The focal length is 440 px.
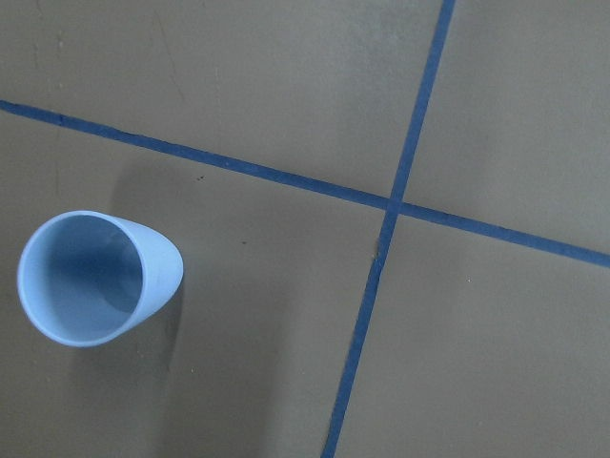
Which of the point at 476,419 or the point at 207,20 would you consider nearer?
the point at 476,419

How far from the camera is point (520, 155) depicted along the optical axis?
13.76 inches

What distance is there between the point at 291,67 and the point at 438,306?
22.7 cm

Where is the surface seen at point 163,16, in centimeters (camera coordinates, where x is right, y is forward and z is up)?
(-11.9, 36.8, 17.6)

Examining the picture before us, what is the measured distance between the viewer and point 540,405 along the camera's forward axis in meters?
0.342

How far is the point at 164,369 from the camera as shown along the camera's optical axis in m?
0.356

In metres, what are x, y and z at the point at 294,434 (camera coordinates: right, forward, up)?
(-0.010, 0.349, -0.164)

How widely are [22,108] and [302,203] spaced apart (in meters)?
0.250

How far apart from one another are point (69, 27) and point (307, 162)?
234 mm

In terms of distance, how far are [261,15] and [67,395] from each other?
0.350 m

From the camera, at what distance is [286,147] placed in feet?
1.176

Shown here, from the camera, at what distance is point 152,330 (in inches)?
14.07

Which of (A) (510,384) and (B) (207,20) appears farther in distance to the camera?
(B) (207,20)

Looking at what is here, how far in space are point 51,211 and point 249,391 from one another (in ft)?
0.722

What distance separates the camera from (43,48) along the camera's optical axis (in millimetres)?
372

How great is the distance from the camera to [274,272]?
355 mm

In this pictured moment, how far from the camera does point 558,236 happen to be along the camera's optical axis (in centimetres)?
34.6

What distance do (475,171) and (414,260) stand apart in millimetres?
86

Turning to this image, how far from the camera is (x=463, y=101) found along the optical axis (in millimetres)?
353

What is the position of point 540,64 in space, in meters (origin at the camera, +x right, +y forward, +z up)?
(0.188, 0.352, 0.130)
